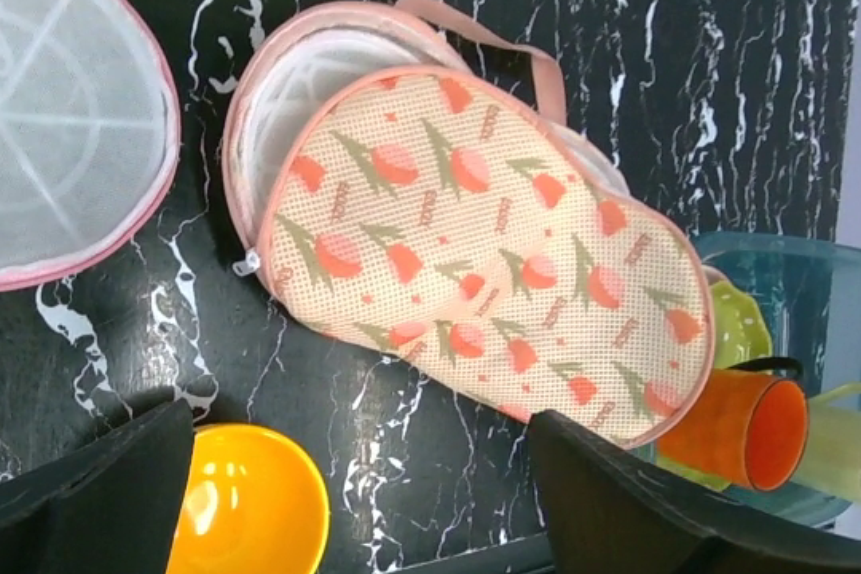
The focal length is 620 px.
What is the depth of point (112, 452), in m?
0.106
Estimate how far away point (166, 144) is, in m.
0.306
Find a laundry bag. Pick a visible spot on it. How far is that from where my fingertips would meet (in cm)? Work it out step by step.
Where the fingertips would meet: at (364, 416), depth ~ 14.9 cm
Laundry bag: at (482, 243), depth ~ 36.5 cm
Ahead = object depth - fingertip depth = 36.5 - 14.9 = 21.6 cm
Right of the fingertips ~ 6.6 cm
Down from the fingertips ~ -7.4 cm
Distance = sqrt(ahead**2 + right**2 + down**2) = sqrt(21.6**2 + 6.6**2 + (-7.4)**2) = 23.8 cm
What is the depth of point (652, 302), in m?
0.388
